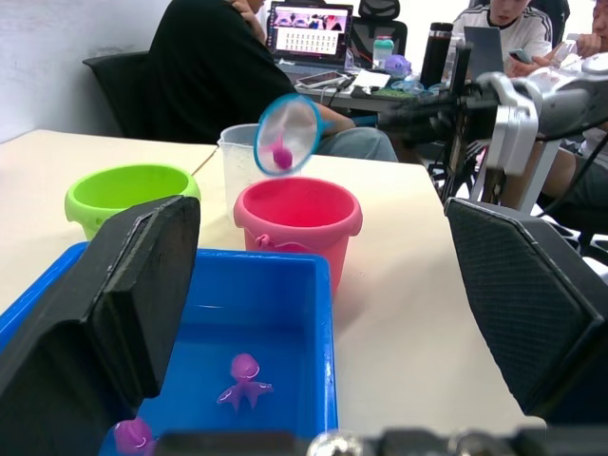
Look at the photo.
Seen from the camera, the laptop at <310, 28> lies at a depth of 154.5cm.
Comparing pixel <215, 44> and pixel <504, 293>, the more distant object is pixel <215, 44>.
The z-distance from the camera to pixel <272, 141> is 35.5cm.
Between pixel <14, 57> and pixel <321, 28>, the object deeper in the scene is pixel <321, 28>.
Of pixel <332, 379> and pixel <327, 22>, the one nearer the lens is pixel <332, 379>.
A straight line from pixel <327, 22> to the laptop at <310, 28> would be 7.6cm long.
